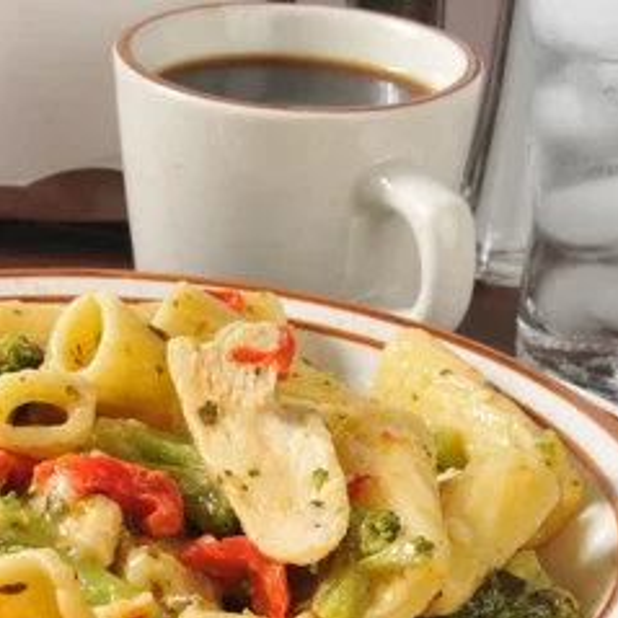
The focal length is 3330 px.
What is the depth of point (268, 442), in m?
0.662
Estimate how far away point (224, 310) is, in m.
0.716
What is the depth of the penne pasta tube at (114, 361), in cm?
69.8
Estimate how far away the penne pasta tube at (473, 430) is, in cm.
69.9
